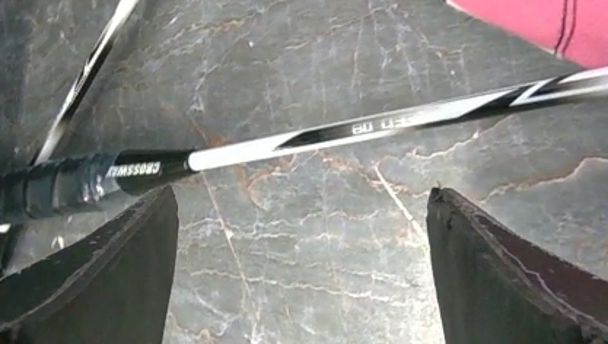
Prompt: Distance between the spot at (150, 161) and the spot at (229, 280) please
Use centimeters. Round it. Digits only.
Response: 6

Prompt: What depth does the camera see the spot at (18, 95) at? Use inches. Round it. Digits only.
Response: 15

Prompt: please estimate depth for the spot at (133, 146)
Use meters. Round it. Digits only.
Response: 0.31

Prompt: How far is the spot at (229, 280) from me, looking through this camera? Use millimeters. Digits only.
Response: 267

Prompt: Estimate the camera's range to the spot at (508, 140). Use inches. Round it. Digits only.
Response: 8

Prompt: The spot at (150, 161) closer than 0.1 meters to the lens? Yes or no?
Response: no

